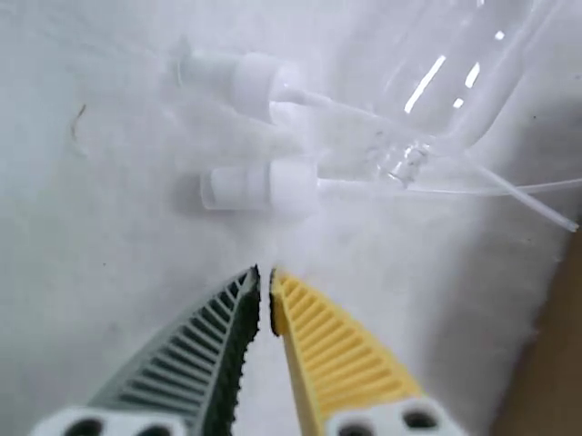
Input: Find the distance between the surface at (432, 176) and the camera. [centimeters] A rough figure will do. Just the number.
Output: 16
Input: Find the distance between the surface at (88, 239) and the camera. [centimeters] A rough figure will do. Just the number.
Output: 16
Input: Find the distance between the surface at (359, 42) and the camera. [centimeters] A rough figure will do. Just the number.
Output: 16
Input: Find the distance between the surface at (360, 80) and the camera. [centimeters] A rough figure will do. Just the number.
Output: 16
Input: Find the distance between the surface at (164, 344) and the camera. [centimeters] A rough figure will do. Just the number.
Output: 10
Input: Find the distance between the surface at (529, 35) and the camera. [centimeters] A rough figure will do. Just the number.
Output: 16
